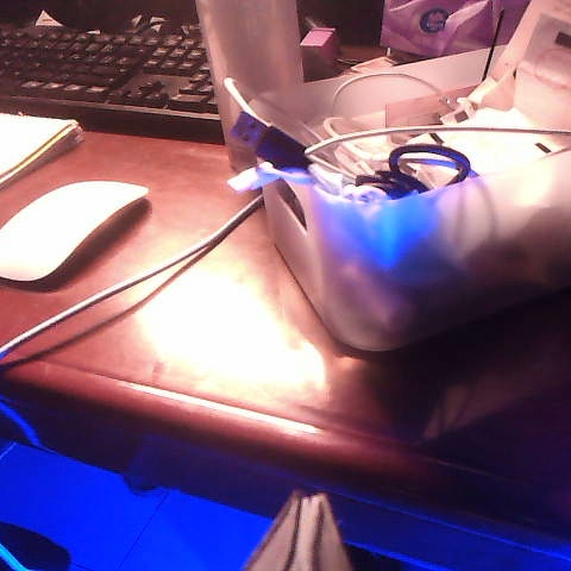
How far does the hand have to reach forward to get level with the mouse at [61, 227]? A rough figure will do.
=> 25 centimeters
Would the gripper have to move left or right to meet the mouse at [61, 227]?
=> Left
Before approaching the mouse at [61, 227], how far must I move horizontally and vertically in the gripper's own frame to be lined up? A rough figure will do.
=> Left: 18 centimeters / down: 5 centimeters
